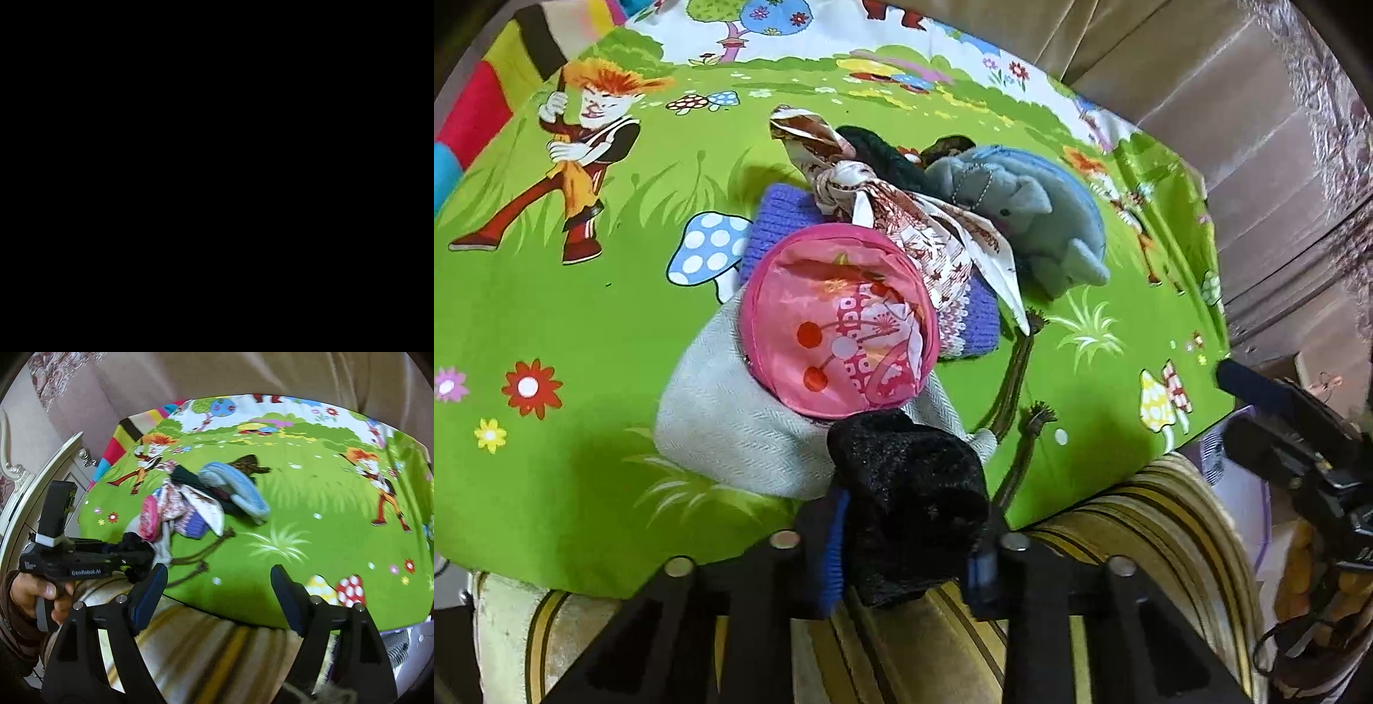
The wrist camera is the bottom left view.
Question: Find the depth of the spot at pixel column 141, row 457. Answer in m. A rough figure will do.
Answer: 0.44

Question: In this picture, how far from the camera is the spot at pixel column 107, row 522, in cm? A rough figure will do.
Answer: 32

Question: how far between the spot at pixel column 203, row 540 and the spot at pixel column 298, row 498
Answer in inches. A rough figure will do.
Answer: 7

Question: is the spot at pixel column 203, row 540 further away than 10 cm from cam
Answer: yes

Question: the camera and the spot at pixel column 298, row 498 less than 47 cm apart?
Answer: yes

